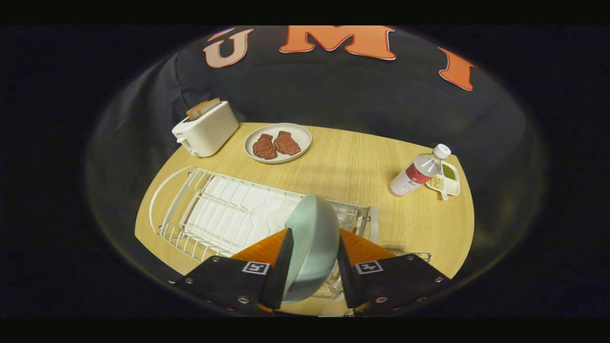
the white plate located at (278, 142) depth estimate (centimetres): 45
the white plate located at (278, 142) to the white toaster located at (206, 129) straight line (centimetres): 24
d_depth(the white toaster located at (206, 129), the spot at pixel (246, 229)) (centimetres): 7
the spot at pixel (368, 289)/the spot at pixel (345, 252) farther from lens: spot at pixel (345, 252)
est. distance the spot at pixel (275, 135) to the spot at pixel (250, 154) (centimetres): 11
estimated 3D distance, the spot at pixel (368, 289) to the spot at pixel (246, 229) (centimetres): 32
